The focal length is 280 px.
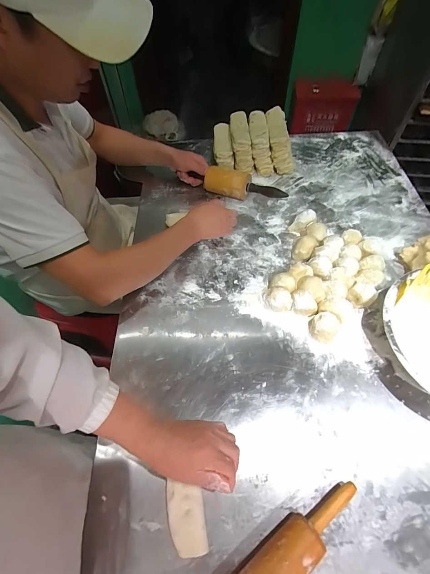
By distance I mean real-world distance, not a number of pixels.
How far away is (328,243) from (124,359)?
51.6 cm

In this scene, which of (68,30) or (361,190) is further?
(361,190)

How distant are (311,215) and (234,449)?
1.802ft

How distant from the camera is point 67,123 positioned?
2.229ft

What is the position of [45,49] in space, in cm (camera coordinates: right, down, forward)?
(-25.5, -35.6, 41.5)

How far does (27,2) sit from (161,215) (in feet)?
1.67

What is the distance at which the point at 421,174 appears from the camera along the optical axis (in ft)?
4.56

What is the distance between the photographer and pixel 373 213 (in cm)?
75.2

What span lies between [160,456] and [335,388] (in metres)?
0.34

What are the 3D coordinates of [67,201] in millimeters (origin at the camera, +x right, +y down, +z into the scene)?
(-335, -194, 626)

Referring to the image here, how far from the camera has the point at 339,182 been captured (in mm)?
828

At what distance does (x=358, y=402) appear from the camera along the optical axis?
0.51 metres

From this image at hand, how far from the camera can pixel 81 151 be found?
0.66 m

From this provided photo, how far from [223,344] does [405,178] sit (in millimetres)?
754

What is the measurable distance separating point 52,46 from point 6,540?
59.5 cm

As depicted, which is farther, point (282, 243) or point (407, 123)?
point (407, 123)

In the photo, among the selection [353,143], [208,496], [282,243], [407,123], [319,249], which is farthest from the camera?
[407,123]

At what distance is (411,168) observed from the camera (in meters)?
1.37

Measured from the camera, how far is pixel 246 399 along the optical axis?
1.672 ft

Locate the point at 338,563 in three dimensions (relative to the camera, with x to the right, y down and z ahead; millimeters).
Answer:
(174, 390, 389)

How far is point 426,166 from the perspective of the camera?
4.448ft

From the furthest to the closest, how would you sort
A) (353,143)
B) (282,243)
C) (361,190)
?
(353,143)
(361,190)
(282,243)

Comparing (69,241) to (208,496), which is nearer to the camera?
(208,496)
